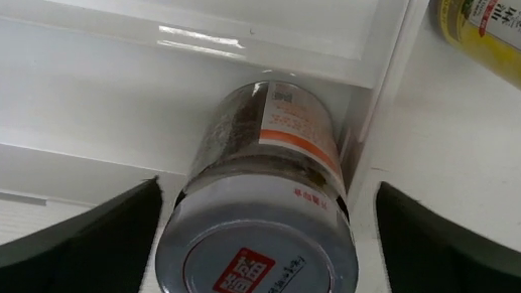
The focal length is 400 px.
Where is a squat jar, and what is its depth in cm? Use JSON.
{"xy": [265, 232], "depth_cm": 10.8}
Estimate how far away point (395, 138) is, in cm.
21.4
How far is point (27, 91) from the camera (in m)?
0.193
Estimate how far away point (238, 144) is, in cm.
13.0
